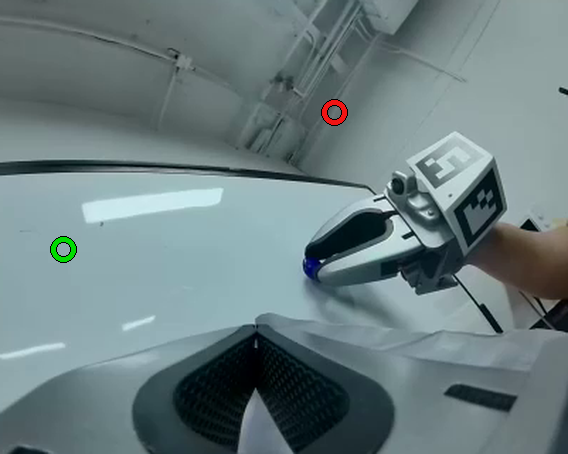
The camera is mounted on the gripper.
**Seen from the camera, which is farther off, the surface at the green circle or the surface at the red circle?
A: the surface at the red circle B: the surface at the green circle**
A

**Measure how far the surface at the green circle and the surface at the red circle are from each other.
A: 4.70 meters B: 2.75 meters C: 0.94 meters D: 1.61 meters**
B

